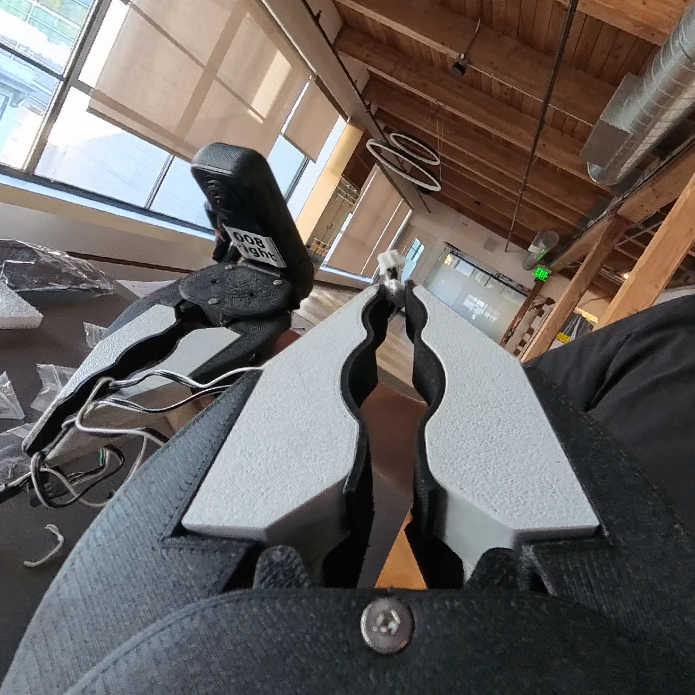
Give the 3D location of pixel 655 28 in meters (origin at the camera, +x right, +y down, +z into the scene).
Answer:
(1.768, -1.824, 2.140)

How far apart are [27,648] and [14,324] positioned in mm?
455

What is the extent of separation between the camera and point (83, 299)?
55.9 cm

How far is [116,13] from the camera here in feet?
11.435

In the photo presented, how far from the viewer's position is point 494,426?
0.079 metres

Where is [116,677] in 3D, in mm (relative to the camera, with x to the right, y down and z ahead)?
(-24, 35, 52)

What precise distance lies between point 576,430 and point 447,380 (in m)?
0.027

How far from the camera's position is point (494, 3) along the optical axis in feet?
10.454

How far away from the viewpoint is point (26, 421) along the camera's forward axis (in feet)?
1.114

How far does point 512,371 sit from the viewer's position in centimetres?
9.1

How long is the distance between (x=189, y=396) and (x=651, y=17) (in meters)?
3.248

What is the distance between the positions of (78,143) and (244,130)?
1.762 meters

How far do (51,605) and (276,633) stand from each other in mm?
32

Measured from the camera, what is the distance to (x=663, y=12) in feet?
6.928

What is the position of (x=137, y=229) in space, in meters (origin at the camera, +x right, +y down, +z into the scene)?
(-2.026, -1.200, 4.527)

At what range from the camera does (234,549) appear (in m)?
0.066

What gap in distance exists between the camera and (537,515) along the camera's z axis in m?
0.064
